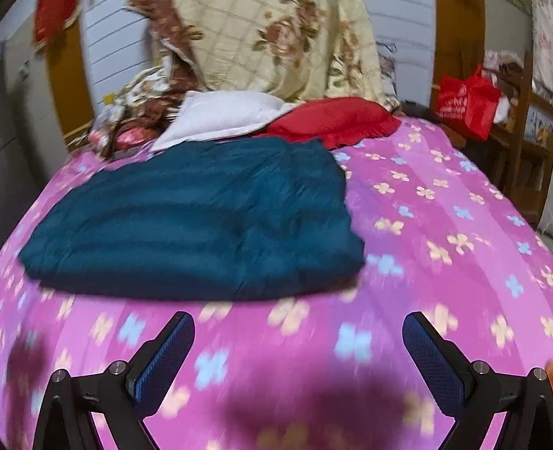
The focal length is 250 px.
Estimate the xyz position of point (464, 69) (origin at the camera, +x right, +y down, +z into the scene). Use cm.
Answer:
(89.1, -79.7, 76.2)

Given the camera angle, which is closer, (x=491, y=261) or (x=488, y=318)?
(x=488, y=318)

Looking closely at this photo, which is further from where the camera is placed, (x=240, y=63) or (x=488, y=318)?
(x=240, y=63)

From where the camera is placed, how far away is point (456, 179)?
1.408 ft

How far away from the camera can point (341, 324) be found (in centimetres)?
22.6

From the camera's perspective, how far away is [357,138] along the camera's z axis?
0.578m

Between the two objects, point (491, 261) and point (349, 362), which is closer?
point (349, 362)

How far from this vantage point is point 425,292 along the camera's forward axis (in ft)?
0.782

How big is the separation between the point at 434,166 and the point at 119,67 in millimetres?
1394

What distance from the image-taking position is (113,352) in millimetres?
212

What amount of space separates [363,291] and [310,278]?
0.224ft

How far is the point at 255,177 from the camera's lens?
0.312 metres

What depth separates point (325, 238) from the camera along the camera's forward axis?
0.761ft

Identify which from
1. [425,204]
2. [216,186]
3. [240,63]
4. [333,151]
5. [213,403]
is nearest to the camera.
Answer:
[213,403]

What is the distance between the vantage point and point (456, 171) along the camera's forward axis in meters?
0.452

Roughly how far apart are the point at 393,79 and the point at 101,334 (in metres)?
1.324

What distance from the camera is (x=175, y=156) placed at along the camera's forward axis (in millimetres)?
365

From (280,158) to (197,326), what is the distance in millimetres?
238

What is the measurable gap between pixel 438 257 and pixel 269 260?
0.737 ft

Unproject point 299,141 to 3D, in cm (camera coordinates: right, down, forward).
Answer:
(5.2, -19.9, 56.3)

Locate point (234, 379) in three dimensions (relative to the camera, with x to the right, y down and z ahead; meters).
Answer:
(-0.041, 0.139, 0.192)

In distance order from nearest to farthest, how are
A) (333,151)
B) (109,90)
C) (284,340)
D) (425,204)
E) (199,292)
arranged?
(284,340), (199,292), (425,204), (333,151), (109,90)

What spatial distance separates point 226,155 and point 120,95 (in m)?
0.881
